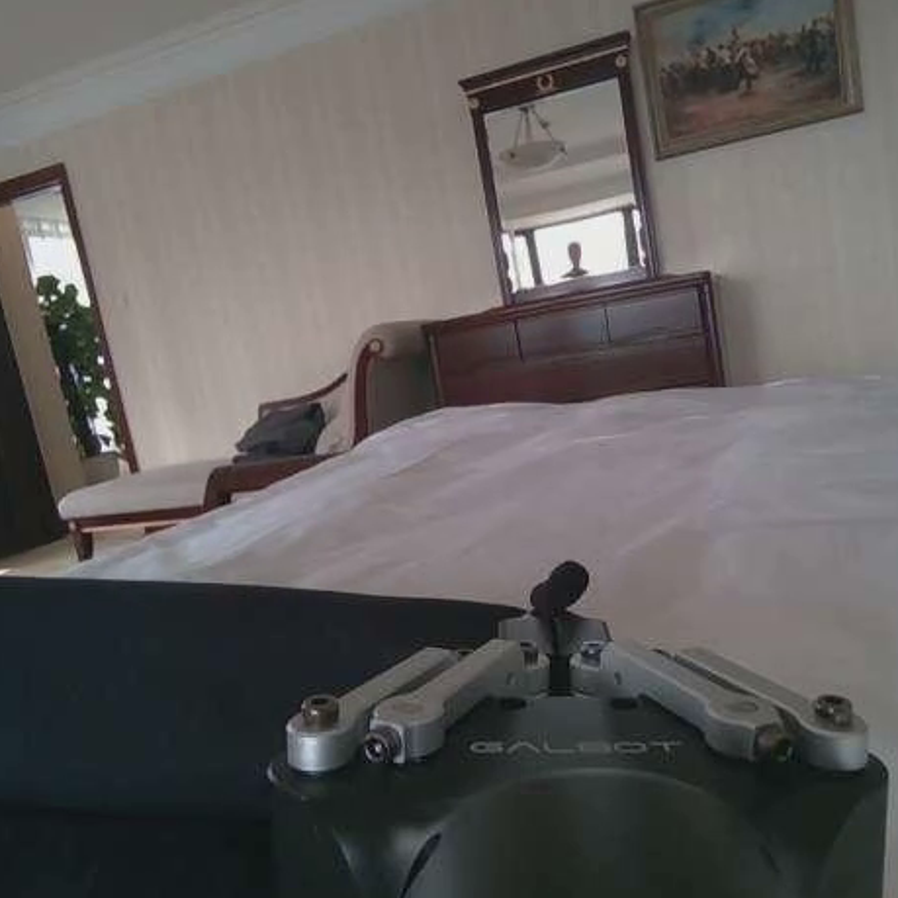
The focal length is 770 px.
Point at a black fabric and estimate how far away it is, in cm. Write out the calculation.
Location: (288, 431)
Edges: (237, 442), (323, 425)
Apparent size = sqrt((323 - 237)^2 + (442 - 425)^2) = 88 px
Real size ≈ 41.3 cm
Depth = focal length * real size / apparent size = 770 * 41.3 / 88 = 361.4 cm
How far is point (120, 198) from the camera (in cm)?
406.4
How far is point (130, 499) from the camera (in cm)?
346.5
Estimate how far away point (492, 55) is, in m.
3.35
